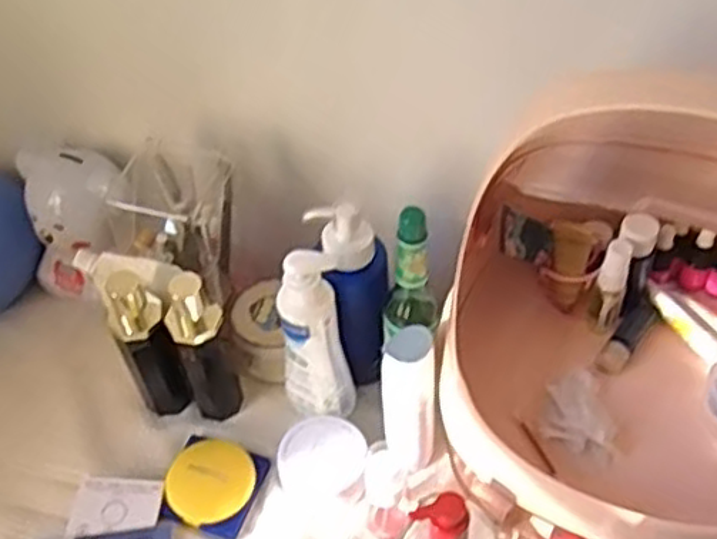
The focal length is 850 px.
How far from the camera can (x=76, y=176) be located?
828 millimetres

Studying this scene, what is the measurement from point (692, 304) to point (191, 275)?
405 millimetres

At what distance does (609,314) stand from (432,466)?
0.209 metres

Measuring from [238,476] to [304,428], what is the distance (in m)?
0.071

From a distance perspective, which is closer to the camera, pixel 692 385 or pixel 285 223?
pixel 692 385

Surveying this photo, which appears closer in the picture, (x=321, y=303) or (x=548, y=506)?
(x=548, y=506)

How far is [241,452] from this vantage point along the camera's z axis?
0.760 metres

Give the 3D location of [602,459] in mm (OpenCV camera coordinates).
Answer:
(177, 138, 622)

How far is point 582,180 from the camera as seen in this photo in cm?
70.7

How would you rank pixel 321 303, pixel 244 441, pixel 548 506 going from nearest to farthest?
pixel 548 506 → pixel 321 303 → pixel 244 441

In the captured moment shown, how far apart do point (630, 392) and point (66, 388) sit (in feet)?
1.738

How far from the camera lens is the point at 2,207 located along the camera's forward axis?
0.857 meters

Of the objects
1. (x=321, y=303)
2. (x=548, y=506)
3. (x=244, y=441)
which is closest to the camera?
(x=548, y=506)

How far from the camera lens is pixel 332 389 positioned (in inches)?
29.61

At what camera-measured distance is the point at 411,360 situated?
0.658m

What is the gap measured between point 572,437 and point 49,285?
56.2 centimetres

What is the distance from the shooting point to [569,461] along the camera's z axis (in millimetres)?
618

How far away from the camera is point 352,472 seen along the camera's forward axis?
2.415 feet

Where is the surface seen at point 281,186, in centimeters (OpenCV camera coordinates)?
(-7.5, -8.2, 83.4)

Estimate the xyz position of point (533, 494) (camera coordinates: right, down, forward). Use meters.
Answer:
(0.124, 0.159, 0.607)

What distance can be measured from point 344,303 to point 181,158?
209mm

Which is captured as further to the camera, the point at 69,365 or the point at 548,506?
the point at 69,365

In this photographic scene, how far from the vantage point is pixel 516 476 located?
1.994ft
